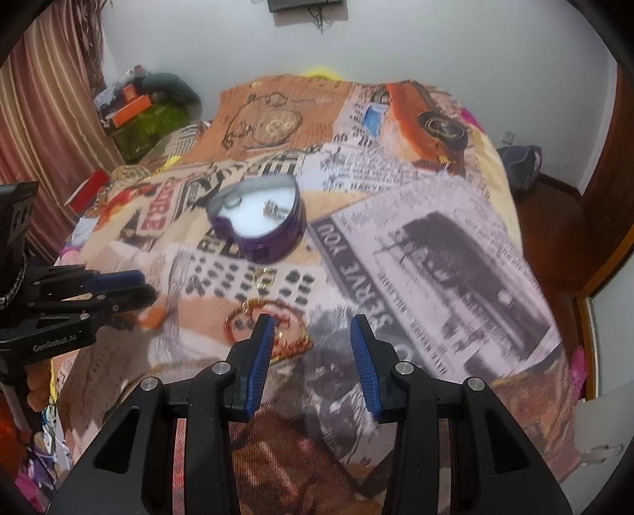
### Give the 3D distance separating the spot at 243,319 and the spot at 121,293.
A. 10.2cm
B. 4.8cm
A. 10.2cm

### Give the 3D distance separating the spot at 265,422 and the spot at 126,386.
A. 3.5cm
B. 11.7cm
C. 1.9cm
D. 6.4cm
B. 11.7cm

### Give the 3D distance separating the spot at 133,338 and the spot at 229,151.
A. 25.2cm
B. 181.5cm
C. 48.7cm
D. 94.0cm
C. 48.7cm

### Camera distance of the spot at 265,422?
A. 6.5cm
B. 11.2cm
B. 11.2cm

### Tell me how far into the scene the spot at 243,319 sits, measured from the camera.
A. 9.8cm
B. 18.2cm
B. 18.2cm

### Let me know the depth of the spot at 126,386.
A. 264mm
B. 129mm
B. 129mm

